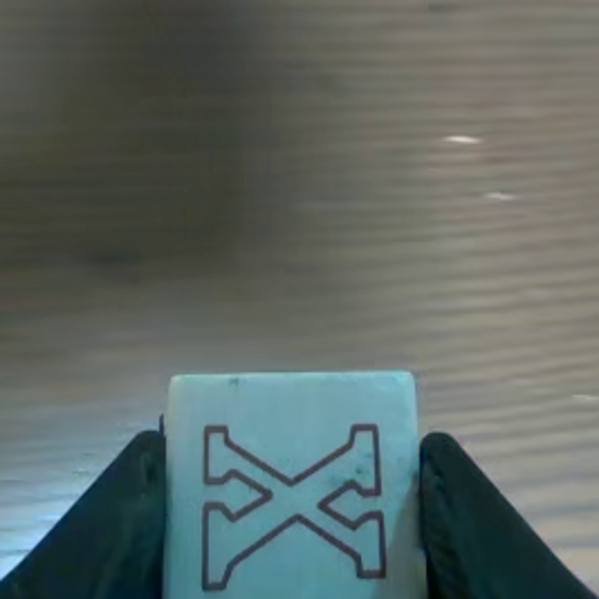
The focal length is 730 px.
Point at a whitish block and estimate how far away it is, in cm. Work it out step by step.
Pixel: (292, 447)
Edge pixels: (169, 495), (416, 495)
Size in the image = 416 − 169 = 247 px
Actual size ≈ 2.8 cm
Distance = focal length × actual size / size in the image = 730 × 2.8 / 247 = 8.3 cm
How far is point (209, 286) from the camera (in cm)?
17.0
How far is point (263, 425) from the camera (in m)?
0.086
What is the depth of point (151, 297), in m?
0.167
